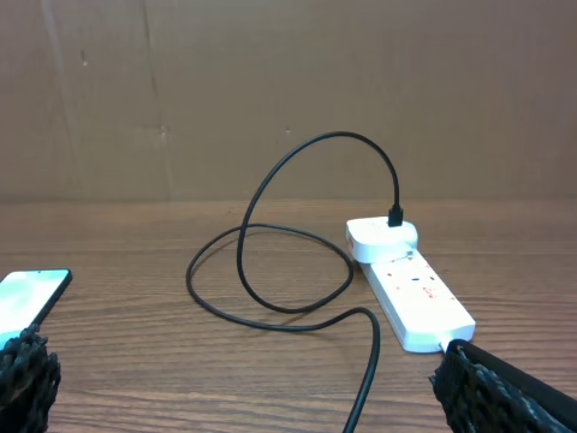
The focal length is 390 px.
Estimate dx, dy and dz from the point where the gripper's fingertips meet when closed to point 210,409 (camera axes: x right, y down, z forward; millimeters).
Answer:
(-49, 109, 190)

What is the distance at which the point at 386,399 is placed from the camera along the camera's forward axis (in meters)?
0.296

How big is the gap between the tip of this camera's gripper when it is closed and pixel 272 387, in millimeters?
232

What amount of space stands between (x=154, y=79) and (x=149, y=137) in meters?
0.088

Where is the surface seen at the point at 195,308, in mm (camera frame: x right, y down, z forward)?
(-94, 93, 388)

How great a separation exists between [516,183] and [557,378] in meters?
0.389

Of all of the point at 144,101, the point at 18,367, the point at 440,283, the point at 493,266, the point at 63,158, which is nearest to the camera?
the point at 18,367

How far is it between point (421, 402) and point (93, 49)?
1.906 feet

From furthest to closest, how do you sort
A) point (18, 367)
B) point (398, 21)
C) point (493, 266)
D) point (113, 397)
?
point (398, 21) → point (493, 266) → point (113, 397) → point (18, 367)

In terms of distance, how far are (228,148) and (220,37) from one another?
0.517 ft

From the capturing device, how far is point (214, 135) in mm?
591

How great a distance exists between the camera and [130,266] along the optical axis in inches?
17.98

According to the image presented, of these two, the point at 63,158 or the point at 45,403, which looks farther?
the point at 63,158

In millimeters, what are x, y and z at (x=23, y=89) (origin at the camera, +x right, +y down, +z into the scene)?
(-401, -192, 553)

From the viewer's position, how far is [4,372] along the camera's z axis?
7.0 cm

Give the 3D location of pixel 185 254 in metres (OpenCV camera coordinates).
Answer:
(-0.130, 0.048, 0.483)

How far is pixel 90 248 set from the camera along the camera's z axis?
0.496m

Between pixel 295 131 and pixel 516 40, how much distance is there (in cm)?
31.4

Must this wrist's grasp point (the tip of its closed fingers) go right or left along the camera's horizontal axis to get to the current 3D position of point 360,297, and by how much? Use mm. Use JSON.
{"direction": "right", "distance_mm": 80}

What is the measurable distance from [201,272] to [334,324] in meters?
0.167

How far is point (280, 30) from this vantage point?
20.79 inches

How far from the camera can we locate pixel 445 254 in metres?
0.482

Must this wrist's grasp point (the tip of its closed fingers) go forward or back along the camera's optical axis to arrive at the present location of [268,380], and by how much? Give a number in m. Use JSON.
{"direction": "forward", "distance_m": 0.215}

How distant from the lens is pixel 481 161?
0.616 metres

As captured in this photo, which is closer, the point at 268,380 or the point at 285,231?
the point at 268,380

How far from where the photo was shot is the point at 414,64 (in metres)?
0.551
